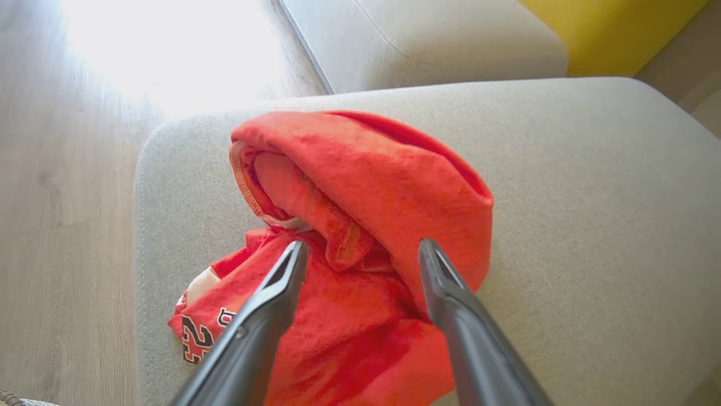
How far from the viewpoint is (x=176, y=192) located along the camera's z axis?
30.2 centimetres

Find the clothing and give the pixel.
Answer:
(383,186)

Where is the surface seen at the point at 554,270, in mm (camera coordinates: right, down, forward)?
(200, 71, 282)

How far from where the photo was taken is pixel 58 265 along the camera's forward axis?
1.758 feet

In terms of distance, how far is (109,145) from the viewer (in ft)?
2.331

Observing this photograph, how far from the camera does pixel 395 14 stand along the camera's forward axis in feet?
2.024

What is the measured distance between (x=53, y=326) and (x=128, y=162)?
1.296 feet

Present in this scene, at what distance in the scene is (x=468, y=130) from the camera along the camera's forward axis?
381mm

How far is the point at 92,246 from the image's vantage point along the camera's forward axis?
0.568 m

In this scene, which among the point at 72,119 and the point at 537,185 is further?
the point at 72,119

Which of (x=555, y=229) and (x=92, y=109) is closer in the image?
(x=555, y=229)

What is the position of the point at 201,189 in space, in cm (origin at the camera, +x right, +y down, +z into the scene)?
(-17.1, -1.4, 30.0)

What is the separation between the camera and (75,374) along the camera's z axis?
1.476 ft

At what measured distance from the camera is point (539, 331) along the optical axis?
24.2 centimetres

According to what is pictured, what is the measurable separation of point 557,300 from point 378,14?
0.644 metres

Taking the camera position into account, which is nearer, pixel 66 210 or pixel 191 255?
pixel 191 255

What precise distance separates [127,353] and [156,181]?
385mm

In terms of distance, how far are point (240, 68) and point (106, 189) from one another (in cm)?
57.9
